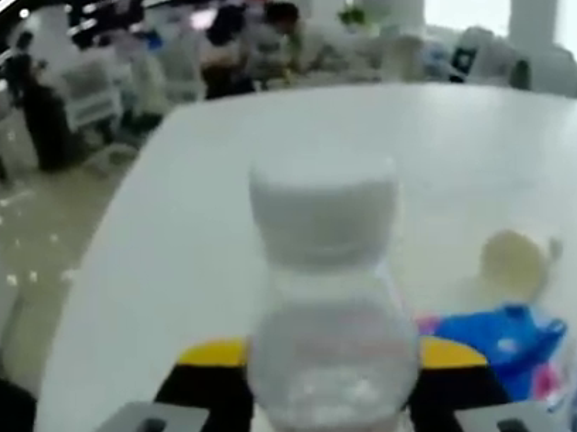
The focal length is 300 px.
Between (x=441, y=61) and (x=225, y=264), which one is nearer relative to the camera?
(x=225, y=264)

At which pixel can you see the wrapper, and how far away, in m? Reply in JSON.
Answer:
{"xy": [506, 342], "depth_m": 0.154}

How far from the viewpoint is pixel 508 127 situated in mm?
552

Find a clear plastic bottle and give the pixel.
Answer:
(327,335)

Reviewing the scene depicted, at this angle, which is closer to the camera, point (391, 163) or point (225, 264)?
point (225, 264)

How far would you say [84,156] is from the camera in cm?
260.2

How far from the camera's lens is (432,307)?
23.4cm

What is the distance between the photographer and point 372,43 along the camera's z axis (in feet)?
8.54

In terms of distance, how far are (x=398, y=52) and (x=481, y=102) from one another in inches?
94.20

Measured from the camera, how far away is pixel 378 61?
2.72 m

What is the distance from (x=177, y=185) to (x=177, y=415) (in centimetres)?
41.9

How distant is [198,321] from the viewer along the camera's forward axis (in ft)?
0.82

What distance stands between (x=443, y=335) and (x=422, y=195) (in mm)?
228

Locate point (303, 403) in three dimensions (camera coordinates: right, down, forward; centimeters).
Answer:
(0.3, 5.1, 7.1)

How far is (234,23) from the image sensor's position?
1867mm

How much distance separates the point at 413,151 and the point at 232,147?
1.043 ft

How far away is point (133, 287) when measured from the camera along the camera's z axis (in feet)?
0.94

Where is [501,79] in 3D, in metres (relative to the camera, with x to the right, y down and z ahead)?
(1.560, -1.042, 1.665)
